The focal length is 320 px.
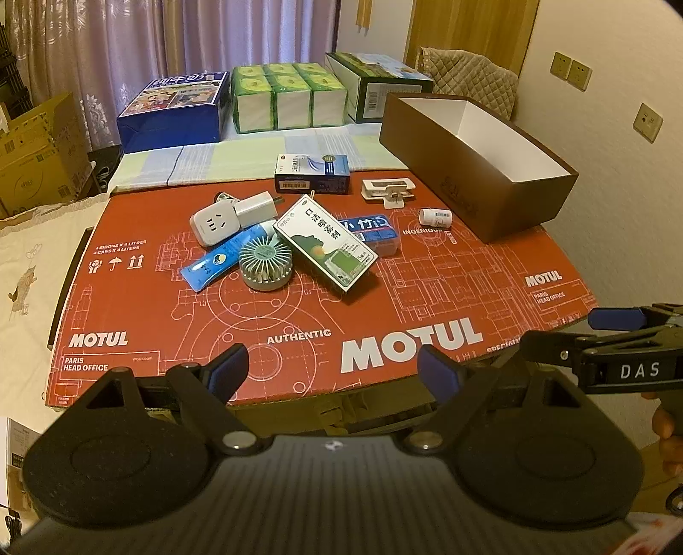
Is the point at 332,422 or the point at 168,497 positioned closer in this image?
the point at 168,497

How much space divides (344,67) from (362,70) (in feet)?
0.192

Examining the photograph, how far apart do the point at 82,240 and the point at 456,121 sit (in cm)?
95.0

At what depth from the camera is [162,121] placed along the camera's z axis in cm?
53.1

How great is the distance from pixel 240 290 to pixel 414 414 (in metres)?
0.525

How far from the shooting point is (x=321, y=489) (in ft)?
0.153

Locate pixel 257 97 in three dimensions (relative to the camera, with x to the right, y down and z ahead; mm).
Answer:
(-158, -361, 579)

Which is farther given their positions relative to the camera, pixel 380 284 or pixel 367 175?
pixel 367 175

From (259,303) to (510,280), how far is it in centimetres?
34.7

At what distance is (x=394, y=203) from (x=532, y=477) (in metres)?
0.481

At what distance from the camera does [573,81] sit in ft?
2.239

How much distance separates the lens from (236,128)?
63.3 centimetres

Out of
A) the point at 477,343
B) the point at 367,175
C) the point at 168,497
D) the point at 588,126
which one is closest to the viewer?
the point at 168,497

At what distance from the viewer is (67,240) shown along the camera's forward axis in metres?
0.740

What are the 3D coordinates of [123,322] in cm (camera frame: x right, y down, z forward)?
(-24.8, 6.0, 31.4)

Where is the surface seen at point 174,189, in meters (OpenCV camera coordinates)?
(-0.277, -0.143, 0.493)

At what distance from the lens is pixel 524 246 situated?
1.538 feet

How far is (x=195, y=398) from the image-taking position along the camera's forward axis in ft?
0.246

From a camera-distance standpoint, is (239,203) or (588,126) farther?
(588,126)

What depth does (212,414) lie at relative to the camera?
69mm

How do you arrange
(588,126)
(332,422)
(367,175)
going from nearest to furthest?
1. (367,175)
2. (332,422)
3. (588,126)

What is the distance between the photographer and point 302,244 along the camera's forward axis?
1.168 ft

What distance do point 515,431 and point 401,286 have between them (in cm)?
33.9
